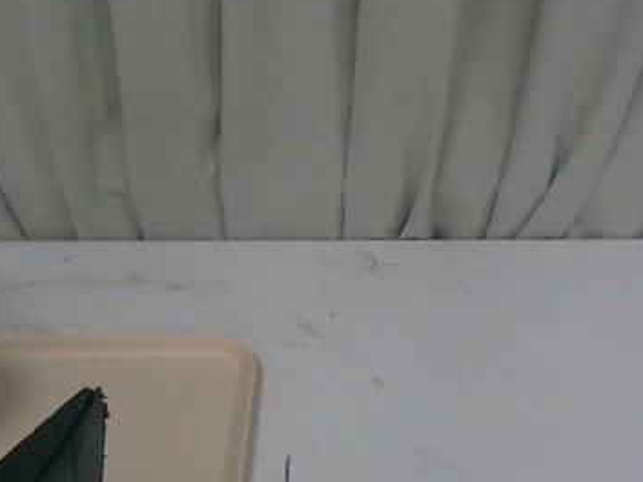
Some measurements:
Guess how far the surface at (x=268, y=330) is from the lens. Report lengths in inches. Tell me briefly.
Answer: 20.8 inches or so.
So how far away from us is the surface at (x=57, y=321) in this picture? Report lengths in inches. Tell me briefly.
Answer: About 21.3 inches from the camera.
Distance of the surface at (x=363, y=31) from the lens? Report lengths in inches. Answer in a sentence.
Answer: I'd say 19.5 inches.
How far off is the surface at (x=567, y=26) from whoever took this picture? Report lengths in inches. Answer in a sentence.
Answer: It's roughly 19.3 inches from the lens.
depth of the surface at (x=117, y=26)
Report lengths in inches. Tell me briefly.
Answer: Around 19.5 inches.
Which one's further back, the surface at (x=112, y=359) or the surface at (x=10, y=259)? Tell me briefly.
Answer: Probably the surface at (x=10, y=259).
